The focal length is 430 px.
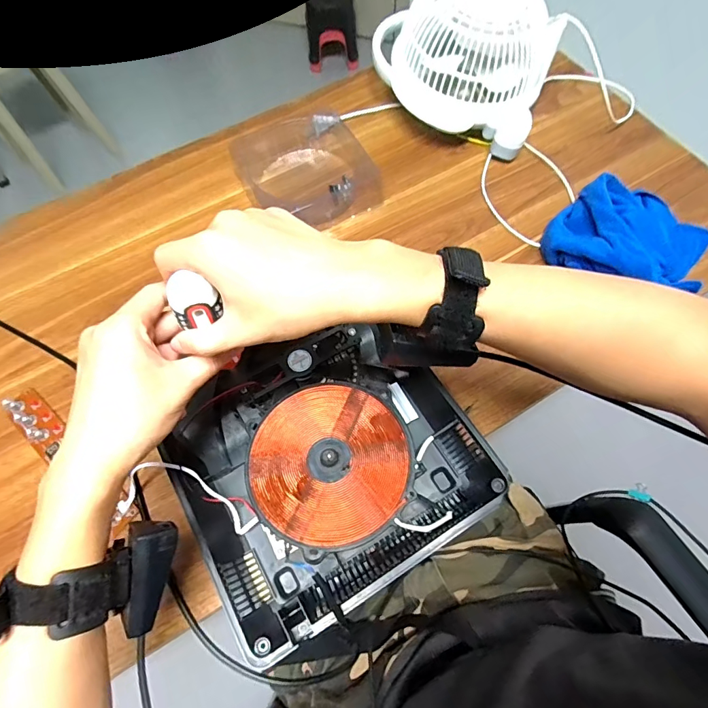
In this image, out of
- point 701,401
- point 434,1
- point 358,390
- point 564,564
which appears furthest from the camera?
point 434,1

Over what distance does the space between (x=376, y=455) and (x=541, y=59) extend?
0.614 m

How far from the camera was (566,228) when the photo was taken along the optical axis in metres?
0.544

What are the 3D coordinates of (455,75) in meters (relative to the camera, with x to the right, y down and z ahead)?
(0.141, -0.383, 0.603)

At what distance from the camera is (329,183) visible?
63.3 centimetres

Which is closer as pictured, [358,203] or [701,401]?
[701,401]

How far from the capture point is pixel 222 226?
264 mm

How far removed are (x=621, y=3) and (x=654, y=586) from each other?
0.700 m

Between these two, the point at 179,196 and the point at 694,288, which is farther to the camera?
the point at 179,196

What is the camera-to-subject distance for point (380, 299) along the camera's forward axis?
25.8 centimetres

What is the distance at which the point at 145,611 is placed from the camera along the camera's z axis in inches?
11.32

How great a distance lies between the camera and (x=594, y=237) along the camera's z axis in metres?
0.515

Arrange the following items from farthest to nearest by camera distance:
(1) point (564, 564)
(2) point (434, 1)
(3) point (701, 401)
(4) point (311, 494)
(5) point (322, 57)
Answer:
(5) point (322, 57) → (2) point (434, 1) → (1) point (564, 564) → (4) point (311, 494) → (3) point (701, 401)

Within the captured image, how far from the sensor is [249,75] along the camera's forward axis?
6.978ft

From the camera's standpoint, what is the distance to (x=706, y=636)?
0.443m

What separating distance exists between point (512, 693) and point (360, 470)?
212 millimetres

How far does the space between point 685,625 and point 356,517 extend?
0.406 metres

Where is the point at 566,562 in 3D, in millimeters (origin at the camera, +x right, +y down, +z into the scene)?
(273, 268, 531)

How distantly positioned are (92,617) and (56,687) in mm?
37

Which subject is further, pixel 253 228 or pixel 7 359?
pixel 7 359

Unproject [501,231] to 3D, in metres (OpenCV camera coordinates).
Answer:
(0.204, -0.167, 0.592)

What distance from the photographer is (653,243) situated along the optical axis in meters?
0.488
